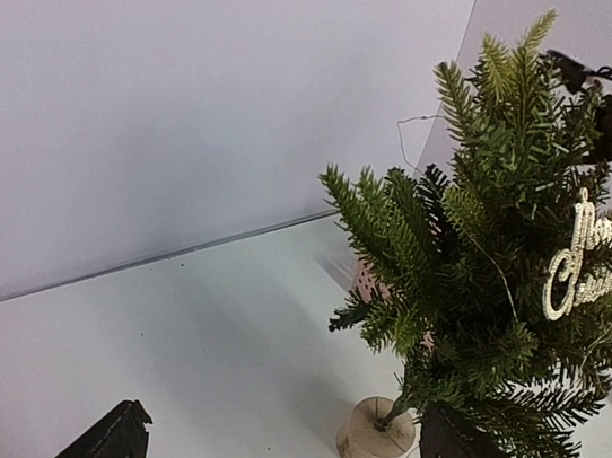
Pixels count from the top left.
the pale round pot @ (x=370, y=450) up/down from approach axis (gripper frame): down 25.2 centimetres
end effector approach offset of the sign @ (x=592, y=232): 7.0 centimetres
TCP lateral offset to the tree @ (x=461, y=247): right 8.8 centimetres
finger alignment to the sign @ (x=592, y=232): right 14.8 centimetres, up 2.2 centimetres
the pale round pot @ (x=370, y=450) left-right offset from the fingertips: right 8.2 centimetres
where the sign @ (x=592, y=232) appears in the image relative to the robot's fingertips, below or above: above
